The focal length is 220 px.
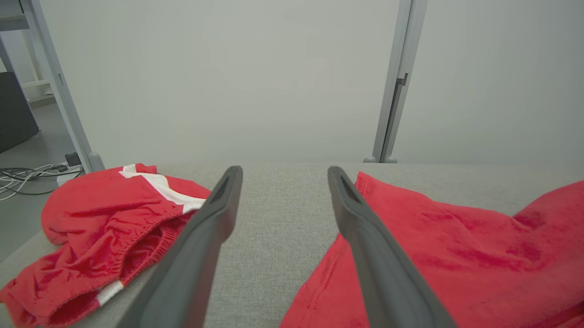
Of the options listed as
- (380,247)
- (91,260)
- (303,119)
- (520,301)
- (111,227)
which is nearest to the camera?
(380,247)

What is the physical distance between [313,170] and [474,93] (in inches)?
23.11

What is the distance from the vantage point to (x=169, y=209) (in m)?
0.256

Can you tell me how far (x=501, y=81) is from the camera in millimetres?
619

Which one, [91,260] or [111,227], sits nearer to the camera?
[91,260]

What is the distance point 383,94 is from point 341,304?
1.988 ft

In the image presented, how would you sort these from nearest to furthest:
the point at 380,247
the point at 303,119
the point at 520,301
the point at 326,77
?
1. the point at 380,247
2. the point at 520,301
3. the point at 326,77
4. the point at 303,119

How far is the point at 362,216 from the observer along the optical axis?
7.6 cm

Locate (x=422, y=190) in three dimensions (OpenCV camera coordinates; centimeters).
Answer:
(20.5, 5.1, 34.6)

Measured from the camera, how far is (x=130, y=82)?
2.173ft

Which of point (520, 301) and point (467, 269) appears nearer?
point (520, 301)

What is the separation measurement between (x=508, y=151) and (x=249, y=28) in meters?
0.904

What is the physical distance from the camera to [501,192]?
1.122 feet

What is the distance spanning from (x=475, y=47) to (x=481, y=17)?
71mm

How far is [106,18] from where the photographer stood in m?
0.584

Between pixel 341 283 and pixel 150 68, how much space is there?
0.741 m

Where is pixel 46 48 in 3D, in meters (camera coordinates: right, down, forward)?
(-0.740, -0.333, 0.622)

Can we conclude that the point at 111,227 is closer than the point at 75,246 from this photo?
No

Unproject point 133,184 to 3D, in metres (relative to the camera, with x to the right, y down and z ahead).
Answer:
(-0.216, 0.036, 0.300)

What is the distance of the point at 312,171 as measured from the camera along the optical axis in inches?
16.51

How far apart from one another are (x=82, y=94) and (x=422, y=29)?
1.028m

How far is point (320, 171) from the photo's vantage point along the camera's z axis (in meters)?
0.415

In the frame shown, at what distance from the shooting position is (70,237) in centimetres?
21.7
